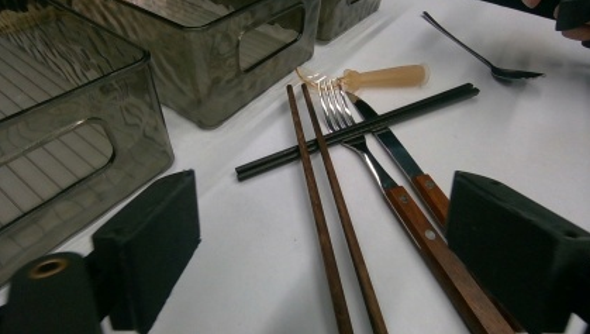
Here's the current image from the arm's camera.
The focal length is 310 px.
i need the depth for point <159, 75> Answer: roughly 8.3 in
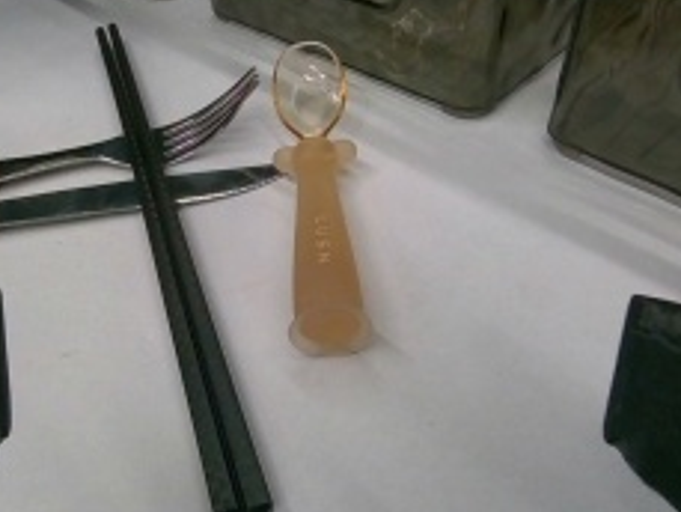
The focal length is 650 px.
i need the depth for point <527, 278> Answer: roughly 7.3 in
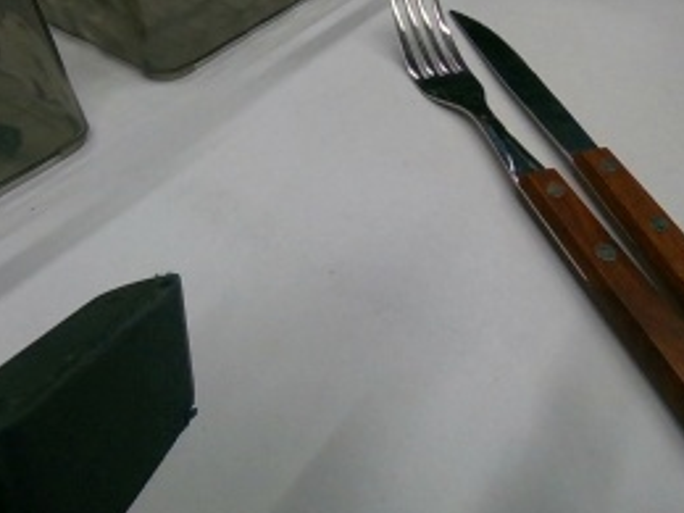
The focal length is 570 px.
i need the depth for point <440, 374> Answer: roughly 5.5 in
